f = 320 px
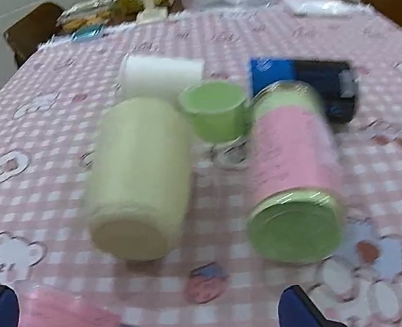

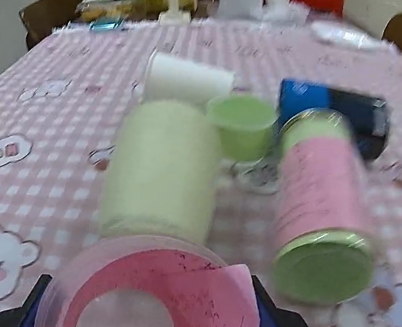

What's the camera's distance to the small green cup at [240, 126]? roughly 273 millimeters
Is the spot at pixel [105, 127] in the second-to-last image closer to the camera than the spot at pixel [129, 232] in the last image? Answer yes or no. no
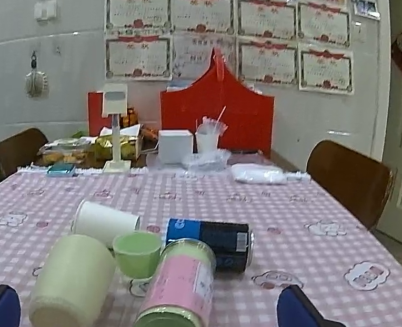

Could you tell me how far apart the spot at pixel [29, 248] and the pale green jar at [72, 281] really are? roughly 220 millimeters
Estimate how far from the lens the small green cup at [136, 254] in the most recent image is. roughly 378 millimeters
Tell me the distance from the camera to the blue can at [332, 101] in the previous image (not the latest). roughly 279 millimeters
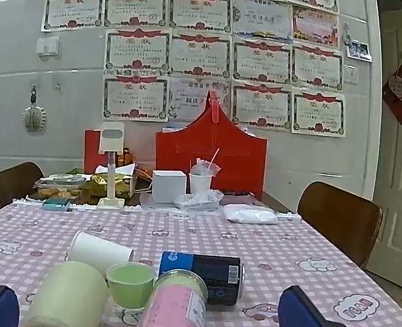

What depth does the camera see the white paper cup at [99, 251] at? roughly 439 millimeters
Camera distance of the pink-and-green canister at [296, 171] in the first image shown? roughly 188 millimeters
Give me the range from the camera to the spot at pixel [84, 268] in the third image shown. roughly 296 millimeters
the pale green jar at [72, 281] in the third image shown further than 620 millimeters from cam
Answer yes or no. no
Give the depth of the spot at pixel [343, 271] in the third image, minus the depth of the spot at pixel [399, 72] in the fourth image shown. -1587 millimeters
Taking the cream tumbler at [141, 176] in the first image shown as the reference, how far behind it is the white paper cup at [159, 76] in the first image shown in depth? roughly 141 millimeters
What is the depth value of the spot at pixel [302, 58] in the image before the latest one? roughly 1334 millimeters
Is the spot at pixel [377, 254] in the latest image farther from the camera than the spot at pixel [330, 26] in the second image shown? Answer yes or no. yes
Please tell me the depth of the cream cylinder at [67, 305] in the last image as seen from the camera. roughly 268 millimeters
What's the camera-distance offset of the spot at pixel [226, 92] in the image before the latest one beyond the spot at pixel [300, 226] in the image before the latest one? roughly 562 millimeters
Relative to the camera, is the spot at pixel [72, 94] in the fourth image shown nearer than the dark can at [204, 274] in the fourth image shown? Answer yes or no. no
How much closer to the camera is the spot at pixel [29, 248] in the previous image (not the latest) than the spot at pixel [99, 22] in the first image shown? 327 millimeters
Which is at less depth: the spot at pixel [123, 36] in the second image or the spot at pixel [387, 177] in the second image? the spot at pixel [387, 177] in the second image
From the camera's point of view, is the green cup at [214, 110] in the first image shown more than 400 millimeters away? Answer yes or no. no
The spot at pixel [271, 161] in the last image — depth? roughly 1431 millimeters
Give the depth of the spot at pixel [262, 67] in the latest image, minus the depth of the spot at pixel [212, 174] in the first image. 1091 millimeters
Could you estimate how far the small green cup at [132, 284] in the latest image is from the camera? roughly 372 millimeters
